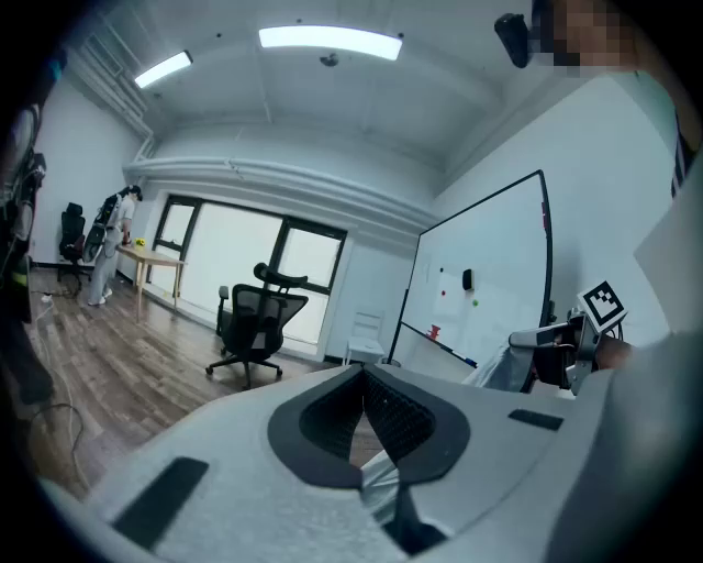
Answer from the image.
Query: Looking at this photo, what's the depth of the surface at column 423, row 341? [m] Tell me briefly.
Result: Estimated at 1.54 m.
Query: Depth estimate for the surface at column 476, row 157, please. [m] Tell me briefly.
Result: 1.41 m.
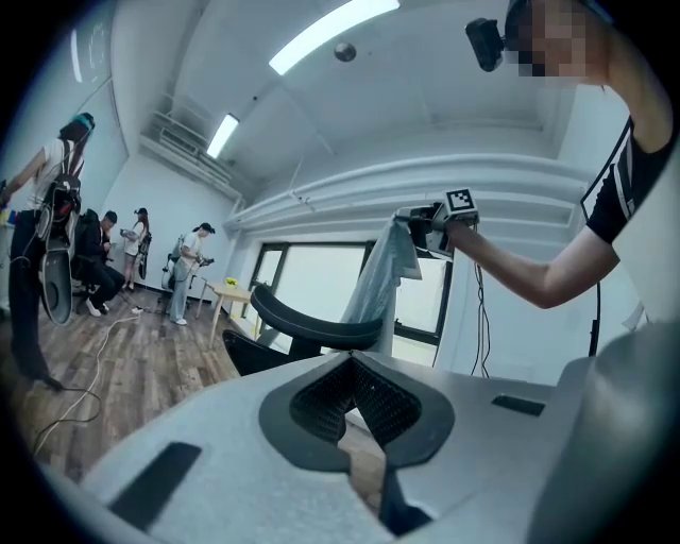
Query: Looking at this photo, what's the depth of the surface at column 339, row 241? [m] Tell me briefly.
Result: Estimated at 2.14 m.
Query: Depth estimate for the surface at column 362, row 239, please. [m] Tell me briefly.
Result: 1.86 m.
